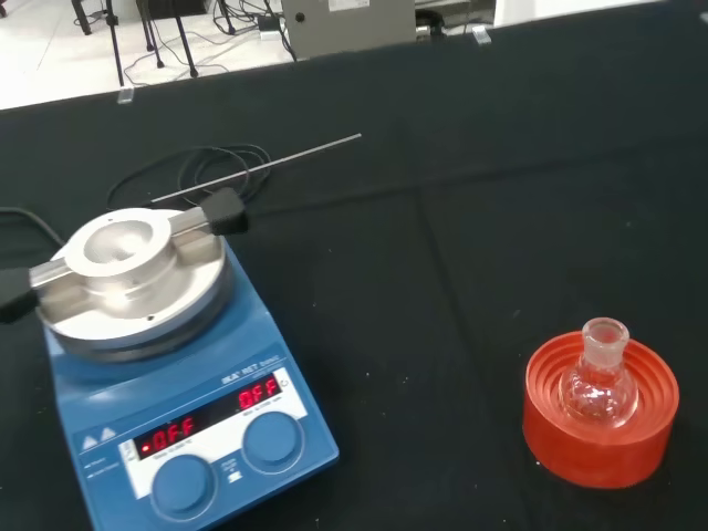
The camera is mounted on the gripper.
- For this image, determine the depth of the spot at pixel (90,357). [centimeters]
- 49 centimeters
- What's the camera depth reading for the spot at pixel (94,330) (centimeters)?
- 48 centimeters
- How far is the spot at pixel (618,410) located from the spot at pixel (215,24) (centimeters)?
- 300 centimeters
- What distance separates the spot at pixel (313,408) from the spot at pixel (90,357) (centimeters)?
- 17 centimeters
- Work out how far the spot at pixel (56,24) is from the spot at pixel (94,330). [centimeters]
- 331 centimeters
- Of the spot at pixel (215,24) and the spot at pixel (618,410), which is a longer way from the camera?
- the spot at pixel (215,24)
